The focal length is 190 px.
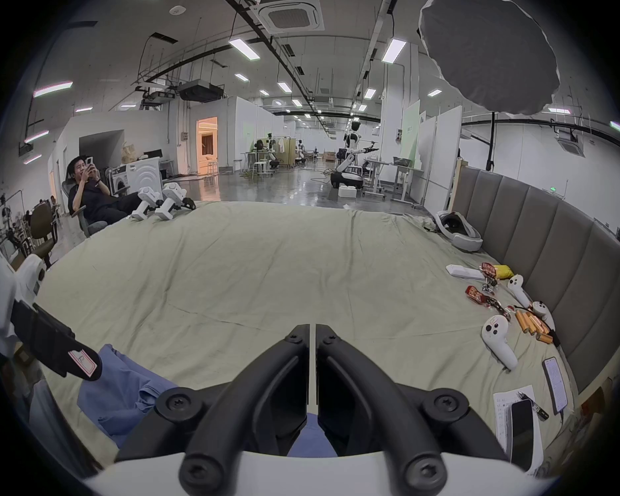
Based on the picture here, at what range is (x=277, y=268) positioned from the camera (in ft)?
1.523

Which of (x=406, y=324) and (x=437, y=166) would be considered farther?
(x=437, y=166)

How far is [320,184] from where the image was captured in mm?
4341

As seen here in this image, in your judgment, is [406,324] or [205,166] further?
[205,166]

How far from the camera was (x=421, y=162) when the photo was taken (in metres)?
2.924

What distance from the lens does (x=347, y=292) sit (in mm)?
397

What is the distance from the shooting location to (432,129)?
248.0 centimetres

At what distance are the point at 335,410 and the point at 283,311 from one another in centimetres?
28.4

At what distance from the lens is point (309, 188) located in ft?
13.037

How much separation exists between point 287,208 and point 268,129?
22.661 ft

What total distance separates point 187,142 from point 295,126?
423.3cm

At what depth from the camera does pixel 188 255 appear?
1.583 feet

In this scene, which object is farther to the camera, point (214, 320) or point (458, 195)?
point (458, 195)

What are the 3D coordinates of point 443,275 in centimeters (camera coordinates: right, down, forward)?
(38.9, 8.0, 45.9)

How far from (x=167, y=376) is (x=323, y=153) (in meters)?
6.977

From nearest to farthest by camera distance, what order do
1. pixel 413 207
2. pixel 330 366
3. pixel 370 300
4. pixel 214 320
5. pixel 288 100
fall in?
pixel 330 366 < pixel 214 320 < pixel 370 300 < pixel 413 207 < pixel 288 100

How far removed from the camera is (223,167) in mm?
6130

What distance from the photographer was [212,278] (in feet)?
1.331

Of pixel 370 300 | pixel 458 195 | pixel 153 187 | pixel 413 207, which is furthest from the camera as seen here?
pixel 413 207

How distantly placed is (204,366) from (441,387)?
369mm

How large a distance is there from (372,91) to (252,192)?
5547 mm

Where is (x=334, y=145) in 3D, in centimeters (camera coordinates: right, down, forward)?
(86.3, -366.4, 610.5)

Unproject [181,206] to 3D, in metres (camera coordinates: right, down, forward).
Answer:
(-0.707, -0.229, 0.868)
